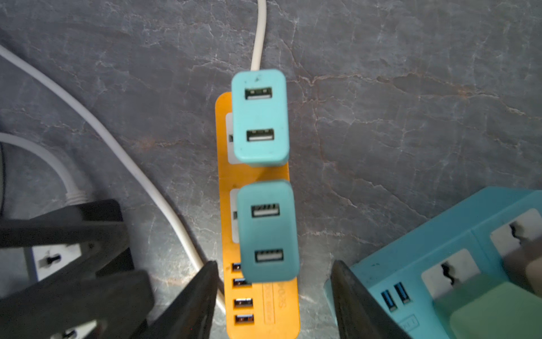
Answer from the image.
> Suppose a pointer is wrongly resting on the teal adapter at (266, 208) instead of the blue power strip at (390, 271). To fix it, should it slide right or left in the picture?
right
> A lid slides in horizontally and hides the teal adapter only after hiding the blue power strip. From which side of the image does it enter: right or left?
right
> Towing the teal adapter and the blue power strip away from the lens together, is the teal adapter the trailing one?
yes
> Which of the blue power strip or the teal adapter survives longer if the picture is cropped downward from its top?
the blue power strip
